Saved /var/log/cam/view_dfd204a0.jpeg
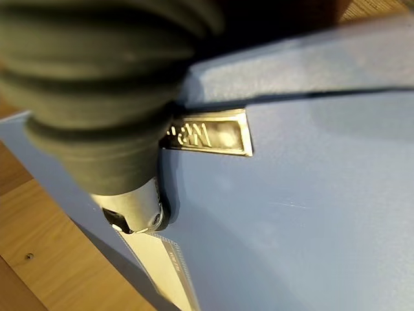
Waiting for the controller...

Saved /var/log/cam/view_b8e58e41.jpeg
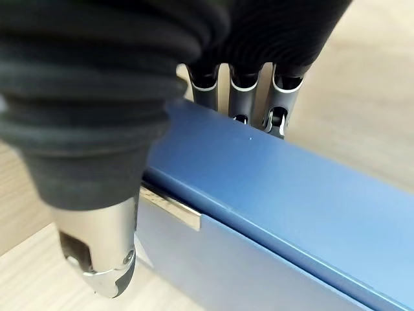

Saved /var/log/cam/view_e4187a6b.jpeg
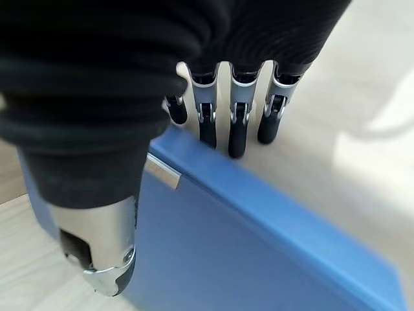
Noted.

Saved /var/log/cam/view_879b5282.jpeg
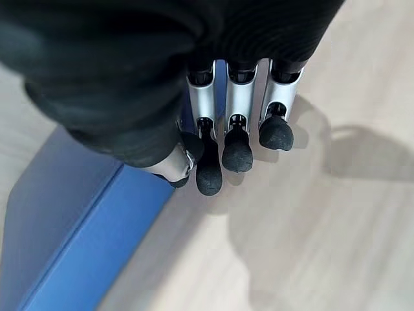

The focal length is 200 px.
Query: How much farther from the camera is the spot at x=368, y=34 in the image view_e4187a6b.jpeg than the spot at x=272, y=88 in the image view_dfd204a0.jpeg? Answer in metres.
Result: 0.062 m
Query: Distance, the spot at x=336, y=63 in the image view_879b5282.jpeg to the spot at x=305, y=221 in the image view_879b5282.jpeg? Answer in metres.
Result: 0.131 m
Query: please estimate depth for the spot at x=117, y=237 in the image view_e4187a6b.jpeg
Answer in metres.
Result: 0.074 m
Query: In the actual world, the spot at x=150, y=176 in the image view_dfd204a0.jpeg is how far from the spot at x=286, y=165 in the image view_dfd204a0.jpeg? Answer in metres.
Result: 0.052 m
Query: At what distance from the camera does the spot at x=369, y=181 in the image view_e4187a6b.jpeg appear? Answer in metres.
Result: 0.158 m
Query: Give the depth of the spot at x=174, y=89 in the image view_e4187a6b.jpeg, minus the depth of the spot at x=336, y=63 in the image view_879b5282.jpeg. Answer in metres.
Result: -0.099 m
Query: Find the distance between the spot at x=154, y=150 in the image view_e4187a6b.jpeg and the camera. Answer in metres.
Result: 0.119 m
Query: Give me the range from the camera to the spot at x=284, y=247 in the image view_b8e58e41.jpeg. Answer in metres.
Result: 0.071 m
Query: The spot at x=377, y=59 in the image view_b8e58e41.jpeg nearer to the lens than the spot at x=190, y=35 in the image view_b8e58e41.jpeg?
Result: no
